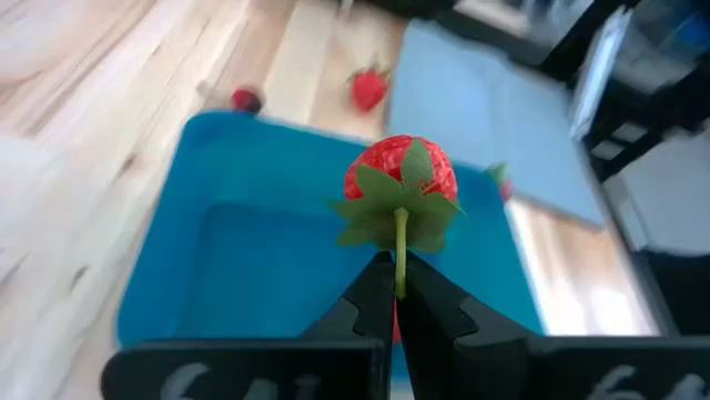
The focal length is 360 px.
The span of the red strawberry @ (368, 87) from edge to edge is 1.4 inches.
